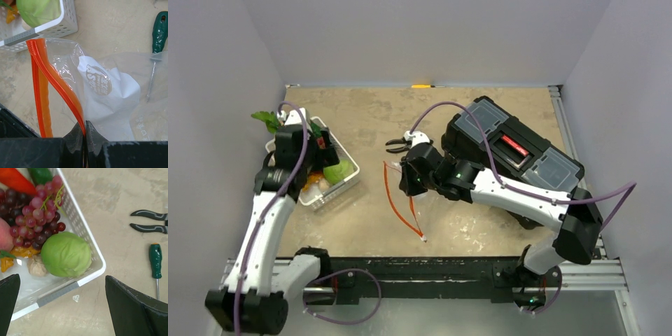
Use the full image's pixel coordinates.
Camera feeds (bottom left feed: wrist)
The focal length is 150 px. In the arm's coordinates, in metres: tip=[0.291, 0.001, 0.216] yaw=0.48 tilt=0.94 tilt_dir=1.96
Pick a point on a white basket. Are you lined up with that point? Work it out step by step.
White basket: at (55, 292)
Going straight down, the gripper lands at: (56, 273)
Gap right in the picture ≈ 0.000 m
Gap up in the picture ≈ -0.034 m
Picture right, in the arm's axes = (cos(yaw), sin(yaw)) = (cos(0.48), sin(0.48)) = (0.887, 0.462)
Picture up, in the arm's axes = (-sin(yaw), cos(yaw)) = (-0.462, 0.887)
Move = gap right · picture right + gap up · picture up = 0.000 · (0.887, 0.462) + (-0.034) · (-0.462, 0.887) = (0.016, -0.030) m
Goal = tip + move = (0.291, 0.001) + (0.016, -0.030) = (0.307, -0.029) m
Distance to move = √(0.016² + (-0.030)²) = 0.034 m
Lined up (within 0.02 m)? 0.034 ≥ 0.02, so no
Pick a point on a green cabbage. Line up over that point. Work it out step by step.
Green cabbage: at (66, 253)
Going straight down, the gripper lands at: (56, 273)
Gap right in the picture ≈ 0.016 m
Gap up in the picture ≈ 0.033 m
Picture right, in the arm's axes = (cos(yaw), sin(yaw)) = (cos(0.48), sin(0.48)) = (0.887, 0.462)
Picture up, in the arm's axes = (-sin(yaw), cos(yaw)) = (-0.462, 0.887)
Move = gap right · picture right + gap up · picture up = 0.016 · (0.887, 0.462) + 0.033 · (-0.462, 0.887) = (-0.001, 0.037) m
Goal = tip + move = (0.291, 0.001) + (-0.001, 0.037) = (0.290, 0.038) m
Distance to move = √((-0.001)² + 0.037²) = 0.037 m
Lined up before the move (within 0.02 m)? 0.037 ≥ 0.02, so no
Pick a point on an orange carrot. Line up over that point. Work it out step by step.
Orange carrot: at (10, 176)
Going straight down, the gripper lands at: (56, 273)
Gap right in the picture ≈ -0.081 m
Gap up in the picture ≈ 0.165 m
Picture right, in the arm's axes = (cos(yaw), sin(yaw)) = (cos(0.48), sin(0.48)) = (0.887, 0.462)
Picture up, in the arm's axes = (-sin(yaw), cos(yaw)) = (-0.462, 0.887)
Move = gap right · picture right + gap up · picture up = -0.081 · (0.887, 0.462) + 0.165 · (-0.462, 0.887) = (-0.148, 0.109) m
Goal = tip + move = (0.291, 0.001) + (-0.148, 0.109) = (0.143, 0.110) m
Distance to move = √((-0.148)² + 0.109²) = 0.184 m
Lined up before the move (within 0.02 m)? 0.184 ≥ 0.02, so no
